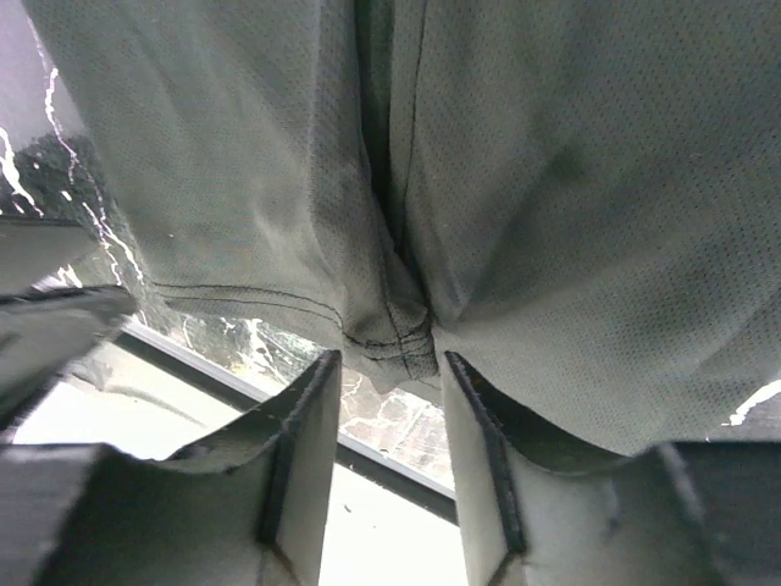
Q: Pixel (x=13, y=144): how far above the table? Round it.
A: 0 cm.
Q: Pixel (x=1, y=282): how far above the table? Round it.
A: 5 cm.
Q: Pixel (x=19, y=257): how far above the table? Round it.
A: 4 cm.
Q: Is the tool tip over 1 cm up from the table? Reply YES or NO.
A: YES.
